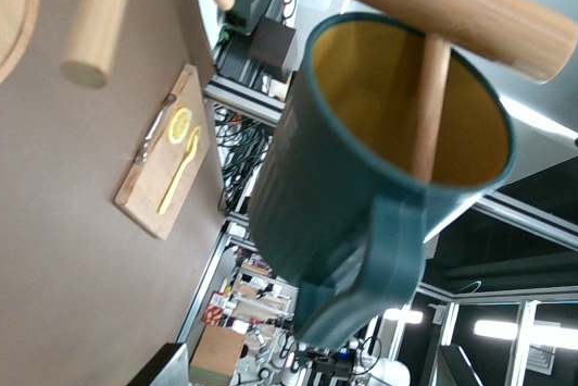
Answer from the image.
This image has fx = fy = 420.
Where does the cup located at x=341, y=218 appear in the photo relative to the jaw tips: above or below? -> above
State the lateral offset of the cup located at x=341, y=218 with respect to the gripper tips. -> right: 1.0 cm
